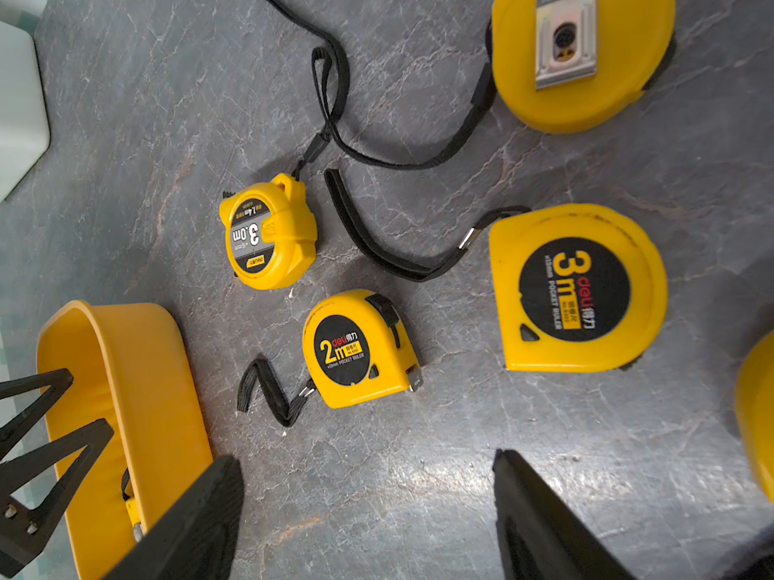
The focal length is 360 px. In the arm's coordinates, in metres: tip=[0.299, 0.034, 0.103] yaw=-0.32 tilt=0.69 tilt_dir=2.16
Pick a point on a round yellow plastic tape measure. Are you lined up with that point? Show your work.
Round yellow plastic tape measure: pixel (265, 217)
Where the gripper would land if lowered straight down: (476, 377)
Gap right in the image ≈ -0.109 m
Gap up in the image ≈ 0.075 m
Image right, in the arm's axes = (cos(yaw), sin(yaw)) = (cos(-0.32), sin(-0.32)) = (0.949, -0.315)
Image up, in the arm's axes = (-sin(yaw), cos(yaw)) = (0.315, 0.949)
Move = gap right × image right + gap up × image up = -0.109 × (0.949, -0.315) + 0.075 × (0.315, 0.949) = (-0.080, 0.106) m
Target = tip + move = (0.299, 0.034) + (-0.080, 0.106) = (0.219, 0.140) m
Length of the move = √((-0.080)² + 0.106²) = 0.133 m
Lined up (within 0.02 m)? 0.133 ≥ 0.02, so no
